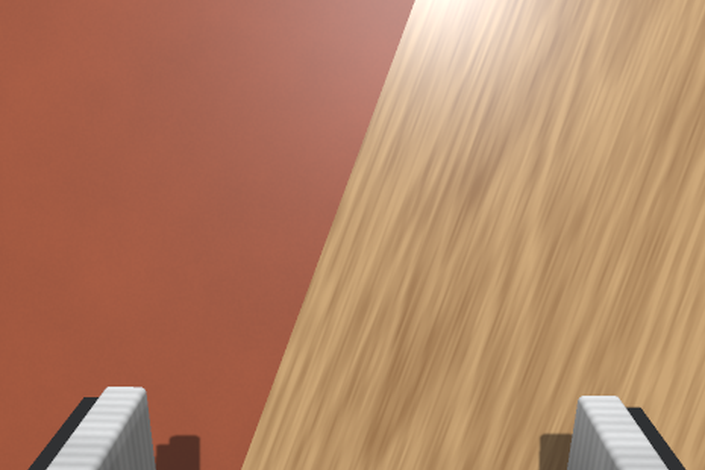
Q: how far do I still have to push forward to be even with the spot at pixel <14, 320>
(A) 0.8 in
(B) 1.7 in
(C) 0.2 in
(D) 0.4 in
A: (B) 1.7 in
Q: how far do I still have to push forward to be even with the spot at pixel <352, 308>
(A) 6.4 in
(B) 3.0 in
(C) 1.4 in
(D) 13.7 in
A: (C) 1.4 in
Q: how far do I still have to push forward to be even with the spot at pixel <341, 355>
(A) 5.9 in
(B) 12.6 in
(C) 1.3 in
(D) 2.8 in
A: (C) 1.3 in
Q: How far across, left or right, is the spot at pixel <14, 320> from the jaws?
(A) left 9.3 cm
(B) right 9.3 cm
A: (A) left 9.3 cm
